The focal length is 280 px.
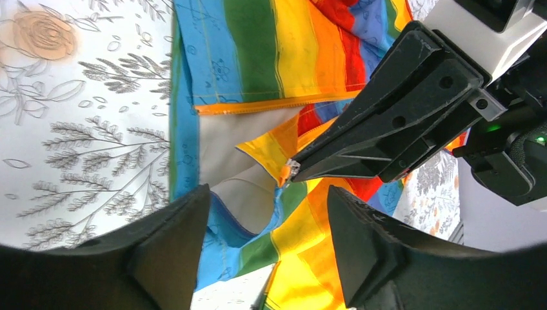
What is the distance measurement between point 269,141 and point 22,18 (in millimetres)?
156

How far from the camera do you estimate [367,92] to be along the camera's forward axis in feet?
0.605

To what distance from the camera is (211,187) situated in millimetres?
228

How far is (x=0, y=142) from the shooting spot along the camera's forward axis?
0.470ft

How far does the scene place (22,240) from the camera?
15.0cm

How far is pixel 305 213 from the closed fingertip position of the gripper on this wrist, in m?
0.151

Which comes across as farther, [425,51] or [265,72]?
[265,72]

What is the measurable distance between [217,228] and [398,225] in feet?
0.441

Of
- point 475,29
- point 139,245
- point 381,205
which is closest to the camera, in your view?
point 139,245

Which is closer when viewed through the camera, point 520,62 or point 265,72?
point 520,62

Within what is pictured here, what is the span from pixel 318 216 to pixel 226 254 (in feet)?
0.409

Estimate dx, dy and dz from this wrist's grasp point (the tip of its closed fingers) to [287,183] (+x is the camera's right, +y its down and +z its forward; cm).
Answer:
(1.1, -0.1, 3.9)

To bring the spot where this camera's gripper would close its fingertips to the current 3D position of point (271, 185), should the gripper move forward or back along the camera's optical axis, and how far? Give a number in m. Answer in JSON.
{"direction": "forward", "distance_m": 0.096}

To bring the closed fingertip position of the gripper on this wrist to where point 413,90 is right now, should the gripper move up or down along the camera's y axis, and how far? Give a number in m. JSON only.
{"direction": "up", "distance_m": 0.060}

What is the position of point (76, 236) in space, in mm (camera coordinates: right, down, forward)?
(-121, 47, 166)

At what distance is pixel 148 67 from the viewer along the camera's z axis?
0.631ft

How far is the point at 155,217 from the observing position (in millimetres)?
95

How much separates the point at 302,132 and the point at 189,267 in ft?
0.631

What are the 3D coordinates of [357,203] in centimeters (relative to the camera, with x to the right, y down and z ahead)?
(3.4, 1.8, 11.4)

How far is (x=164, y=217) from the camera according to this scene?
9.6 cm

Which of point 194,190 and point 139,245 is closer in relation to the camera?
point 139,245

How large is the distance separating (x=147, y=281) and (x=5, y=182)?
0.130 m

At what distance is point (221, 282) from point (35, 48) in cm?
20.8

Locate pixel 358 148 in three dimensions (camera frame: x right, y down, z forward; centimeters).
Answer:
(5.9, -0.6, 19.7)

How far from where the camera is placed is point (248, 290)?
10.17 inches

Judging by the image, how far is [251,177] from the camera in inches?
9.49

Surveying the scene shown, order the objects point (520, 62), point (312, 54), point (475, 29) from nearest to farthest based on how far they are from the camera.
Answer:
1. point (475, 29)
2. point (520, 62)
3. point (312, 54)
